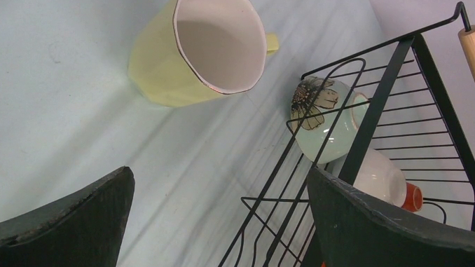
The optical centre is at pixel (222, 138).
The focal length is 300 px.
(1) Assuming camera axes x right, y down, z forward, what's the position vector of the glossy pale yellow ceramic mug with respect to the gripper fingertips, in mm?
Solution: -15, -100, 120
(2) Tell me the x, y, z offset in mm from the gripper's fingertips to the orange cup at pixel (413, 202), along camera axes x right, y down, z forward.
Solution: 294, 80, 307
